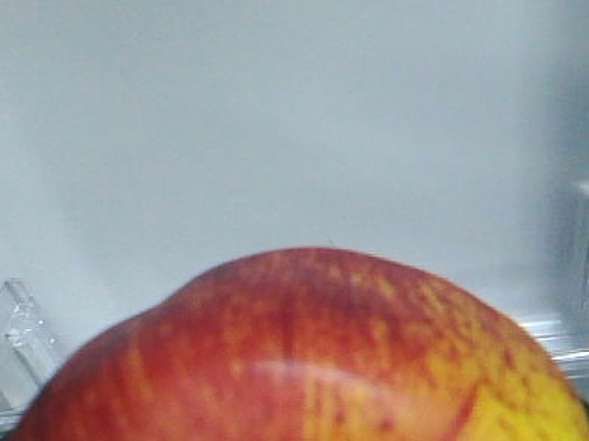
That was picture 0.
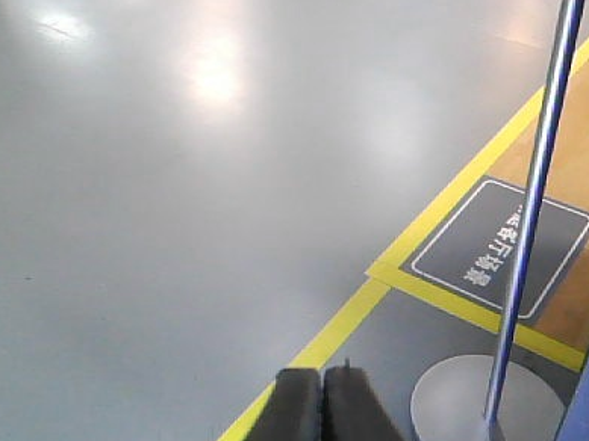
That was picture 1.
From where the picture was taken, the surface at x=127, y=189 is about 1.890 meters away.
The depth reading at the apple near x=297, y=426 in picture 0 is 0.072 meters.
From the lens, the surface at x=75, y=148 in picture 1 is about 2.043 meters away.
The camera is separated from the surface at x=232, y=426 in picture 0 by 0.071 meters.
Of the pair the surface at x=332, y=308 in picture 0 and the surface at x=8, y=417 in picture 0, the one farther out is the surface at x=8, y=417 in picture 0.
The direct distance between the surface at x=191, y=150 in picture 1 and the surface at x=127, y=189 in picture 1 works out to 0.227 meters.
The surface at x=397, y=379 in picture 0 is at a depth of 0.073 meters.
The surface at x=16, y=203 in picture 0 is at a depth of 0.336 meters.
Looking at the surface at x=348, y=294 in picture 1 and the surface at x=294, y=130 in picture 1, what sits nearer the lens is the surface at x=348, y=294 in picture 1.
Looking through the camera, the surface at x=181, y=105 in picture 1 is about 2.227 meters away.
